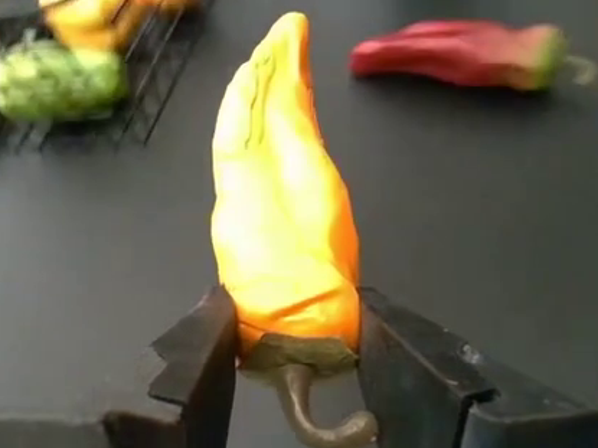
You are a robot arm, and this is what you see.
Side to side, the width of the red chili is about 4 cm.
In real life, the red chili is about 12 cm long.
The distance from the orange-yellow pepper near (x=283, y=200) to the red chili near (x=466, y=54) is 22 cm.
